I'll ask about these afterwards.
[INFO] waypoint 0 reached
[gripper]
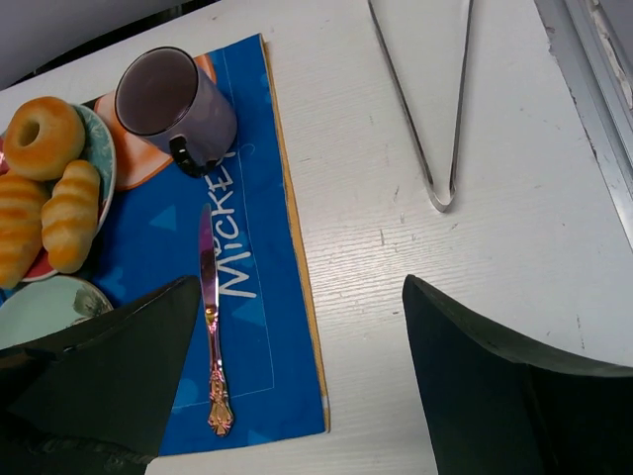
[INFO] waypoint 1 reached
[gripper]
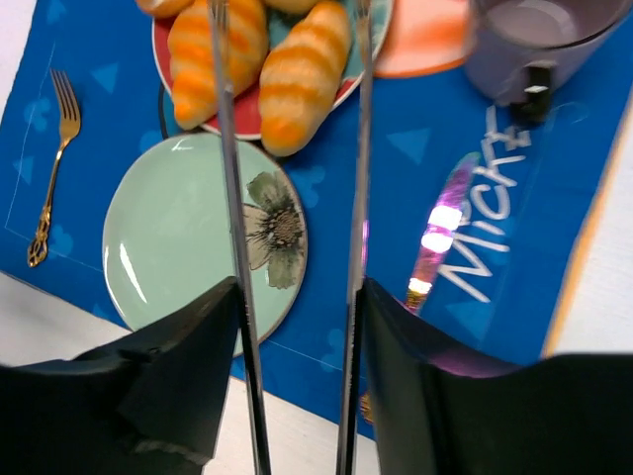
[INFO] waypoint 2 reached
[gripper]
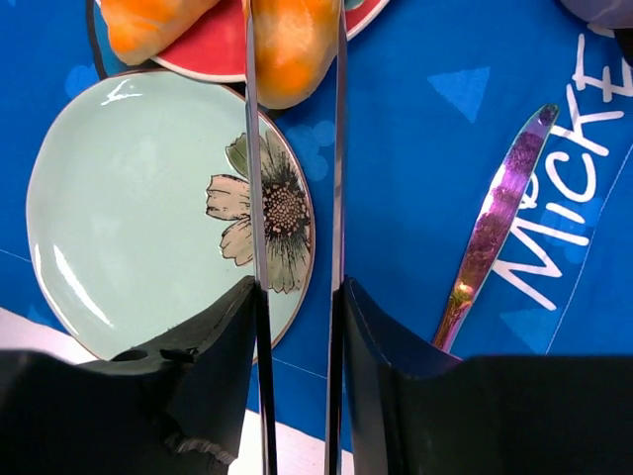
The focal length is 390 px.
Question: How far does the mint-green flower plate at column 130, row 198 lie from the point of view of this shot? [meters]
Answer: 0.26 m.

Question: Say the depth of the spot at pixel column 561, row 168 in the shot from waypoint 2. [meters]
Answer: 0.21 m.

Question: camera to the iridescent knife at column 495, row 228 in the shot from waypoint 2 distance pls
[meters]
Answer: 0.22 m.

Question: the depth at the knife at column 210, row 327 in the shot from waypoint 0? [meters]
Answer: 0.38 m.

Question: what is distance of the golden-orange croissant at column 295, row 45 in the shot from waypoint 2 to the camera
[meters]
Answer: 0.18 m.

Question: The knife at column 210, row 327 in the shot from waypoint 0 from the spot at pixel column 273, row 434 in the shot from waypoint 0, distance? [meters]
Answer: 0.12 m.

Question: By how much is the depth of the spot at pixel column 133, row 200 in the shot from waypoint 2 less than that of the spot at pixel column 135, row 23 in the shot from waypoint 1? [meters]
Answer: 0.12 m.

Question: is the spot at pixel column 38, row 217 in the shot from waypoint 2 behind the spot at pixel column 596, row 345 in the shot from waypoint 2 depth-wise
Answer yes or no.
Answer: Yes.

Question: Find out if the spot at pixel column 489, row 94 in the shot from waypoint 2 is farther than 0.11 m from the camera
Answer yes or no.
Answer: Yes.

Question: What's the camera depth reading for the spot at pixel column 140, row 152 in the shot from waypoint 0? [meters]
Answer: 0.44 m.

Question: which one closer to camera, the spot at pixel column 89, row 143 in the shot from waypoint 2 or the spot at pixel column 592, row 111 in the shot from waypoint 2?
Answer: The spot at pixel column 592, row 111 in the shot from waypoint 2.

